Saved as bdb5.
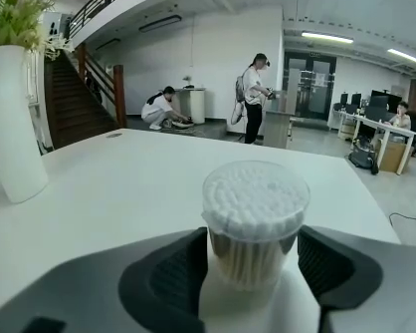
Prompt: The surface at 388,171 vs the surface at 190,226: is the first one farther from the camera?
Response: Yes

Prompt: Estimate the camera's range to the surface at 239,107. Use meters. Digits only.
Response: 2.50

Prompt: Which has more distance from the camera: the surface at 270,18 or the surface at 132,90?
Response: surface at 132,90

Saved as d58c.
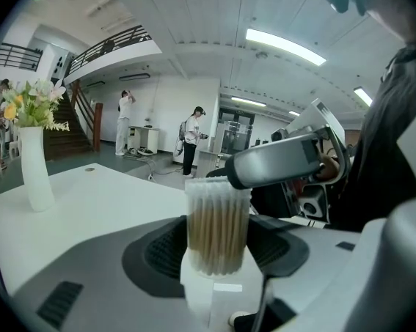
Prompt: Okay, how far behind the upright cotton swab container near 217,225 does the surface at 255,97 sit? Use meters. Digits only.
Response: 3.15

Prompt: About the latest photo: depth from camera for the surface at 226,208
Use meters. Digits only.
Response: 0.07

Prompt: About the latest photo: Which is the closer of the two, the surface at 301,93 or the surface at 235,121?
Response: surface at 301,93

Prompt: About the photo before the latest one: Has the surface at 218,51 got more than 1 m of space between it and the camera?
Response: Yes

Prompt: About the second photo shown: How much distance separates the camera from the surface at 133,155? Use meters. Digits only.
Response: 2.47

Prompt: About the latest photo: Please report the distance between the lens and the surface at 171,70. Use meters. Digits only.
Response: 2.53

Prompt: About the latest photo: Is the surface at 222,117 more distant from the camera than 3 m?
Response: Yes

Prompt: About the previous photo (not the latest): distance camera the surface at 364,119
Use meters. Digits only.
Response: 1.65

